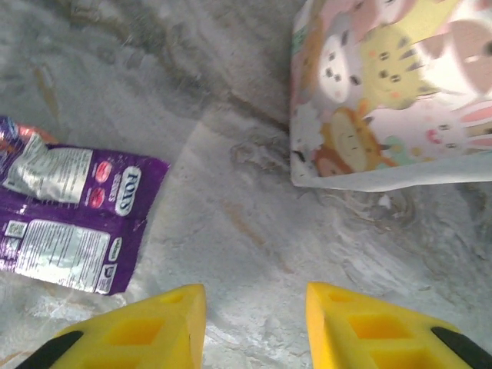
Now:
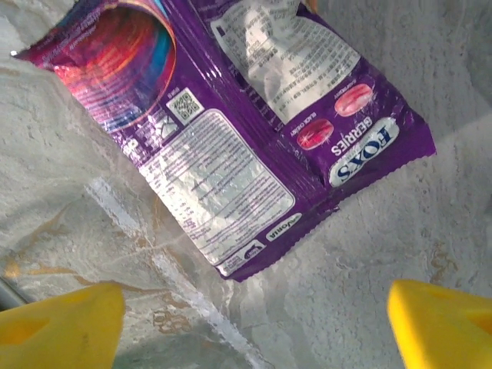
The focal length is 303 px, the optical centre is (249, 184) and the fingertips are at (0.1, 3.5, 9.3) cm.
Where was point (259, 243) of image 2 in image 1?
[108, 265]
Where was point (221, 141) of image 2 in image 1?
[48, 232]
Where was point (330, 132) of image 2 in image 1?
[104, 192]
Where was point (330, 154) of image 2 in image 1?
[110, 202]
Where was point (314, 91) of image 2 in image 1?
[79, 180]
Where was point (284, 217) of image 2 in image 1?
[110, 245]
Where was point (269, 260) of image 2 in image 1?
[129, 270]
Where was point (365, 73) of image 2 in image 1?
[100, 156]
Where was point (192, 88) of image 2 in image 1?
[13, 218]
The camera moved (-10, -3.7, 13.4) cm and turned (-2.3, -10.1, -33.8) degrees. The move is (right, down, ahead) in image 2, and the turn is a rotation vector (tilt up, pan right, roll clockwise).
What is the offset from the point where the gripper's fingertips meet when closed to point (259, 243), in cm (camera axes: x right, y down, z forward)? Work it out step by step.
Same point in image 1: (108, 265)
Lens distortion: small
With the camera's turn undone = (108, 265) rotated by (2.3, 10.1, 33.8) degrees = (151, 177)
Disparity in x = 151 - 259 = -108 px
Pixels from centre = 151 - 249 = -98 px
Depth = (focal length × move right - pixels from centre × move ahead) / disparity = (303 × (-10) - (-98) × 13.4) / (-108) = (-3030 - (-1313.2)) / (-108) = -1716.8 / (-108) = 15.9 cm
Right of the camera = (x - centre x) × depth / focal length = (259 - 249) × 15.9 / 303 = 0.5 cm
Down from the camera = (y - centre y) × depth / focal length = (243 - 184) × 15.9 / 303 = 3.1 cm
Offset = (right, down, depth) - fingertips = (0.5, 3.1, 15.9) - (0.1, 3.5, 9.3) = (0.4, -0.4, 6.6) cm
If I closed now, would that point be between the fingertips? no
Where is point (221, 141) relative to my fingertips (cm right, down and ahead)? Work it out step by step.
Same point in image 1: (48, 232)
Lens distortion: small
With the camera's turn undone = (48, 232) rotated by (2.3, 10.1, 33.8) degrees = (125, 122)
Disparity in x = 125 - 221 = -96 px
Pixels from centre = 125 - 249 = -124 px
Depth = (focal length × move right - pixels from centre × move ahead) / disparity = (303 × (-10) - (-124) × 13.4) / (-96) = (-3030 - (-1661.6)) / (-96) = -1368.4 / (-96) = 14.3 cm
Right of the camera = (x - centre x) × depth / focal length = (221 - 249) × 14.3 / 303 = -1.3 cm
Down from the camera = (y - centre y) × depth / focal length = (141 - 184) × 14.3 / 303 = -2.0 cm
Offset = (right, down, depth) - fingertips = (-1.3, -2.0, 14.3) - (0.1, 3.5, 9.3) = (-1.4, -5.5, 5.0) cm
If I closed now, would that point be between the fingertips? no
